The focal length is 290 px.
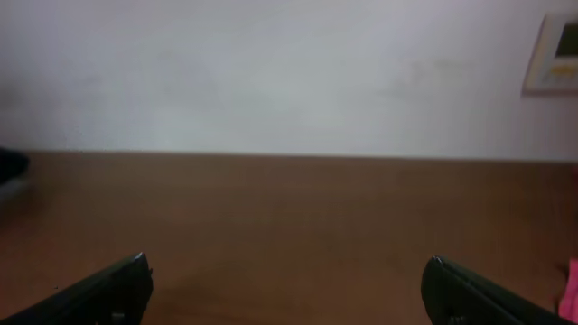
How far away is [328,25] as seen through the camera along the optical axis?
53.3 cm

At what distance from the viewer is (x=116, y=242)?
40.5 centimetres

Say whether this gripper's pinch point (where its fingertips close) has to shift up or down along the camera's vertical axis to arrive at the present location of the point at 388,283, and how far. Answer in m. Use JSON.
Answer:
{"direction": "down", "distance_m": 0.100}

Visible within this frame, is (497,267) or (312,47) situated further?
(312,47)

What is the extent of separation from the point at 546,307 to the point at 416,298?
12.2 centimetres

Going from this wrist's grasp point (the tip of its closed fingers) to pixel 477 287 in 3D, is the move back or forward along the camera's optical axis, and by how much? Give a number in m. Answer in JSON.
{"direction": "back", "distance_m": 0.025}

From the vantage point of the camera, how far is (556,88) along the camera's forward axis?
51.4 cm

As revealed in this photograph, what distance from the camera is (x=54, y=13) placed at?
59.0 centimetres

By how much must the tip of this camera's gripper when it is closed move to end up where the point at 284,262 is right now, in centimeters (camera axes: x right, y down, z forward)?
(-0.2, 8.8, 26.3)

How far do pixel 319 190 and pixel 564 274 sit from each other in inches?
12.67

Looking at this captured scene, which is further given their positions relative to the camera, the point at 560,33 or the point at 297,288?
the point at 560,33

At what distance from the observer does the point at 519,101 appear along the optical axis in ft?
1.775

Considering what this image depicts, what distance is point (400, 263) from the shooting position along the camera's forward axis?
348 mm

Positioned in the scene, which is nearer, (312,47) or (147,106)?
(312,47)

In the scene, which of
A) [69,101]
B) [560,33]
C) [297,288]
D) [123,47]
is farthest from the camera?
[69,101]

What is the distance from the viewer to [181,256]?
37.3cm

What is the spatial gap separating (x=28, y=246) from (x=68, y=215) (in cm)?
7.3

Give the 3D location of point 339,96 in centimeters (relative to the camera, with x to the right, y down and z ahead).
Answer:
(10.5, -13.0, 58.3)

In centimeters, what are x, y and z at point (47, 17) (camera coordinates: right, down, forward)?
(-49.0, -29.5, 59.6)

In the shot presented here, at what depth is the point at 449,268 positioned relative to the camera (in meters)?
0.081

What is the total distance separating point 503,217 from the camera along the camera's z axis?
0.420 meters

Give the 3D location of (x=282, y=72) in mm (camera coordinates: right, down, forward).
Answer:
(-8, -175, 579)

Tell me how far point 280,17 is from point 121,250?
1.518ft

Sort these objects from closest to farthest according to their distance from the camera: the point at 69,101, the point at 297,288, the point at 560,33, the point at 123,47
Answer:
the point at 297,288
the point at 560,33
the point at 123,47
the point at 69,101

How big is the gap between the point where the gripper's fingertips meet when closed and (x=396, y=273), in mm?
285

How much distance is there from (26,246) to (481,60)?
0.782 metres

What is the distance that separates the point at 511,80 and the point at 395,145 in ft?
0.759
